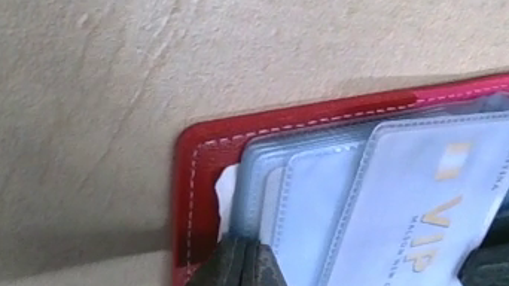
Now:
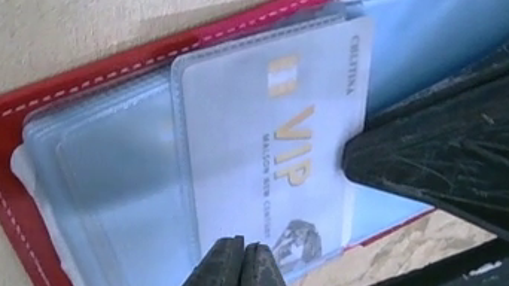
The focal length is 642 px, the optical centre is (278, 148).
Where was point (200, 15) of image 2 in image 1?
[415, 81]
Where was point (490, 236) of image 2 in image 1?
out of view
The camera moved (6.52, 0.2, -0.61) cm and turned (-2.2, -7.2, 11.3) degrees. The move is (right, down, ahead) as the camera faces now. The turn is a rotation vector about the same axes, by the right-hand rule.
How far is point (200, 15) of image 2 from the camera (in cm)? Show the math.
In image 1: (415, 81)
Lens distortion: small
Corrected for the turn = (415, 81) rotated by (2.2, 7.2, -11.3) degrees = (483, 19)
Disparity in x = 483 − 200 = 283 px
Pixels from centre = 483 − 278 = 205 px
Depth = (focal length × move right − pixels from centre × move ahead) / disparity = (642 × 6.52 − 205 × (-0.61)) / 283 = (4185.84 − (-125.05)) / 283 = 4310.89 / 283 = 15.2 cm
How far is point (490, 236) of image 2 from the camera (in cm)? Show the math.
In image 1: out of view, so can't triangulate
Estimated depth ≈ 28.1 cm
